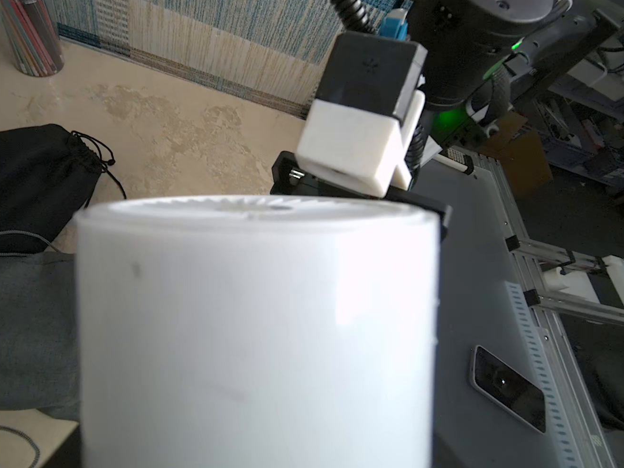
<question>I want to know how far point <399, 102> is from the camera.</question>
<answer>11.3 cm</answer>
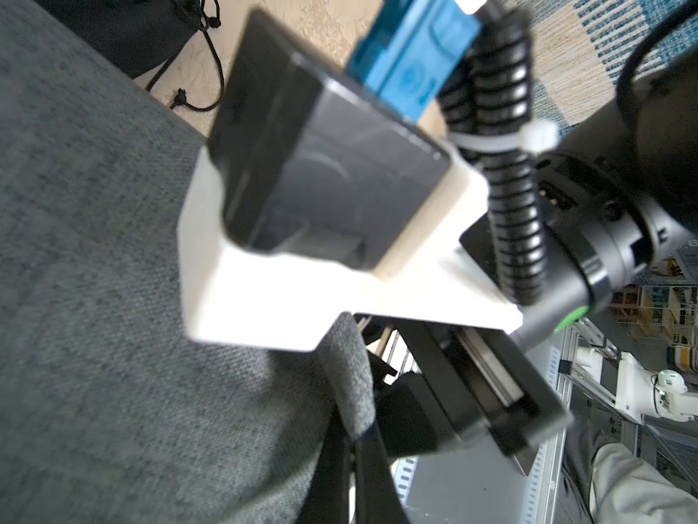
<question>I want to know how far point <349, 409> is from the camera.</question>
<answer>8.6 cm</answer>
